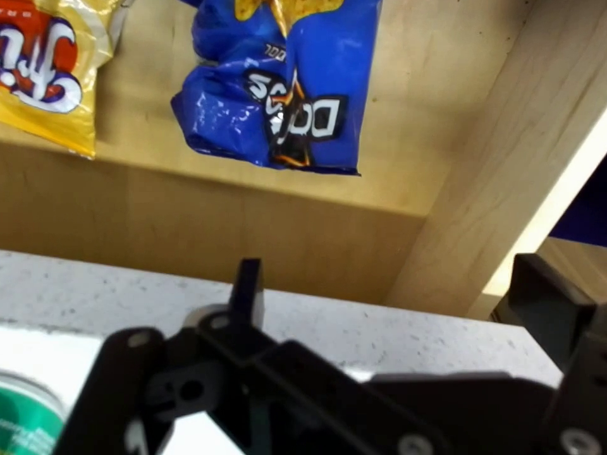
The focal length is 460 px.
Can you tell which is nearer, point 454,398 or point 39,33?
point 454,398

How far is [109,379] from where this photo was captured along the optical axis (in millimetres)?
95

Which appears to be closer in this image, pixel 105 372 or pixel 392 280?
pixel 105 372

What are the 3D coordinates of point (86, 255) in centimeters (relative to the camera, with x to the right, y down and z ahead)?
(-15.2, 2.0, 32.3)

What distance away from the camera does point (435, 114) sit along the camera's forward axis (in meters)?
0.263

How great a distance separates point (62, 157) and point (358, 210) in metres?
0.187

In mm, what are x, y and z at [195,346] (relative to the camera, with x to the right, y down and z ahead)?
(-26, 29, 113)

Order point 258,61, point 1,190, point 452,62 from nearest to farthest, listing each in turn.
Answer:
point 258,61 < point 452,62 < point 1,190

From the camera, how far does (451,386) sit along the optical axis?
0.095 meters

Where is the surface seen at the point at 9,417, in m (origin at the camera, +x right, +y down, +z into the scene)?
(-0.102, 0.066, 0.160)

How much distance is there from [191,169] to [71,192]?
8.1cm

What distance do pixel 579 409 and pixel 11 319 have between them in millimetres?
165

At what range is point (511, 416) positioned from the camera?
8.7cm

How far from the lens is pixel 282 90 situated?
0.210 metres

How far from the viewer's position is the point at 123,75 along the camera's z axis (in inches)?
9.86

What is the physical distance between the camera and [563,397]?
0.262 ft

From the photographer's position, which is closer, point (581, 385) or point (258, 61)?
point (581, 385)

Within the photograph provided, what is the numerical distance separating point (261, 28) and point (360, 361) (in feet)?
0.473

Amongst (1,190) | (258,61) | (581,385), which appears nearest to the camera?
(581,385)

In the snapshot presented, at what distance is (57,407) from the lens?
0.176m

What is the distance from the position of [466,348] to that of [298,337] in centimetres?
7.3

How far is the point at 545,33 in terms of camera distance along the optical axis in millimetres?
217
